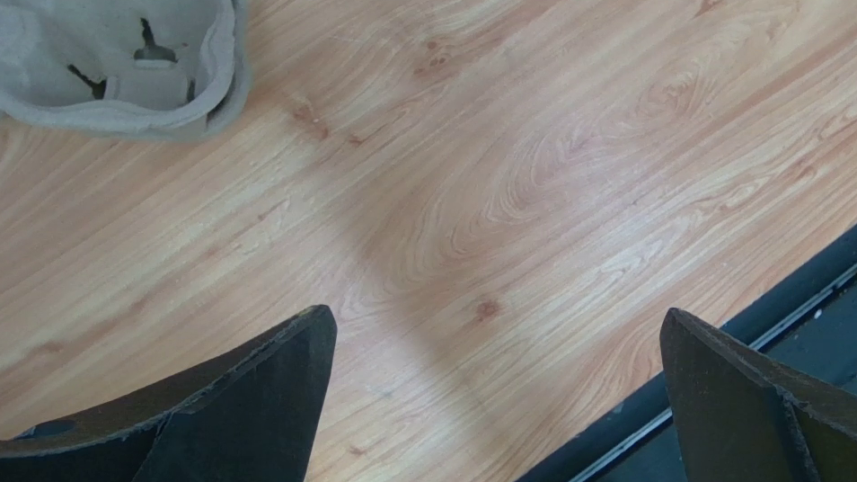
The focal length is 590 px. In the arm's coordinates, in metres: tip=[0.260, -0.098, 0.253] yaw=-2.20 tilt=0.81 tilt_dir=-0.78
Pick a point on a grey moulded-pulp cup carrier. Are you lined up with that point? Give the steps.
Grey moulded-pulp cup carrier: at (83, 40)
Spot straight below the gripper: (442, 251)
Error right in the image ≈ -0.194 m
Error up in the image ≈ 0.116 m
Image right, in the arm's axes = (cos(yaw), sin(yaw)) = (cos(-2.20), sin(-2.20)) = (-0.589, -0.808)
Image up, in the arm's axes = (-sin(yaw), cos(yaw)) = (0.808, -0.589)
Move = error right * image right + error up * image up = -0.194 * (-0.589, -0.808) + 0.116 * (0.808, -0.589) = (0.208, 0.088) m
Goal = tip + move = (0.260, -0.098) + (0.208, 0.088) = (0.468, -0.010) m
Length of the move = sqrt(0.208^2 + 0.088^2) = 0.226 m
Lined up (within 0.02 m)? 0.226 >= 0.02, so no
